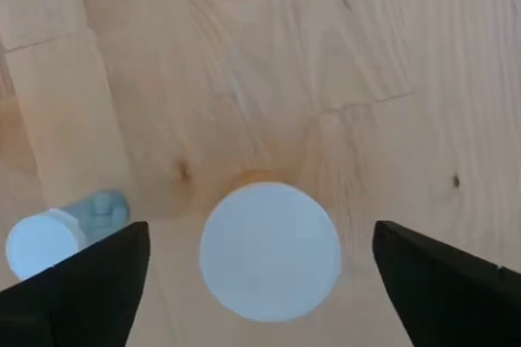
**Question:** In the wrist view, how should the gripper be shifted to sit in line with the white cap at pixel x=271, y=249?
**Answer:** Right by 0.004 metres, down by 0.005 metres

